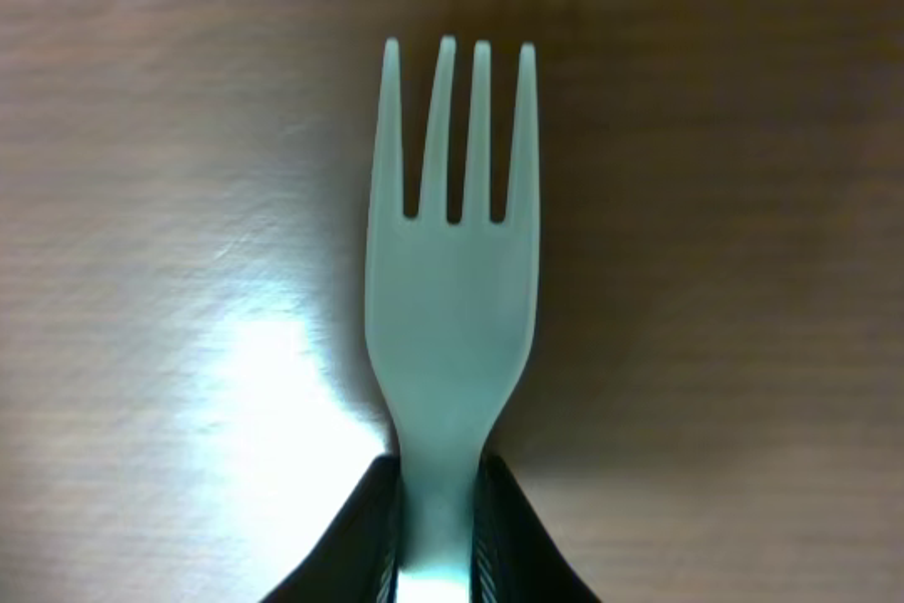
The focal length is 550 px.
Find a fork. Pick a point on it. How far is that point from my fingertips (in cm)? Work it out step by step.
Where the fingertips would meet: pixel (432, 499), depth ≈ 9.5 cm
Fork: pixel (451, 273), depth ≈ 8.0 cm
Forward = object depth − fingertip depth = 8.0 − 9.5 = -1.5 cm
Right of the fingertips ≈ 0.3 cm
Down from the fingertips ≈ -3.9 cm
Distance = √(forward² + right² + down²) = √((-1.5)² + 0.3² + (-3.9)²) = 4.2 cm
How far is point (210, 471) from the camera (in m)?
0.11
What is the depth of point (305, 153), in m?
0.09
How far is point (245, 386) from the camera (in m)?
0.10
